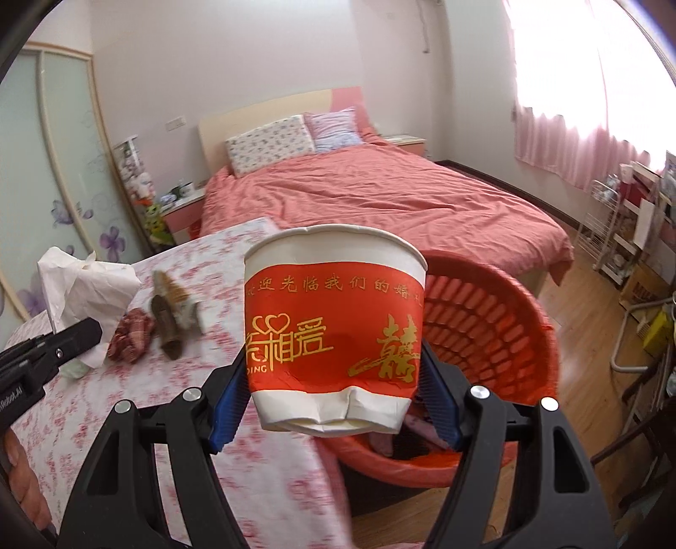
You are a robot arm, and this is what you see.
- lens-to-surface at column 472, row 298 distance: 32.5cm
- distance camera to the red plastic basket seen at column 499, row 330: 29.4cm
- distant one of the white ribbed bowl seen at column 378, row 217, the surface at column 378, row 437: not in the image
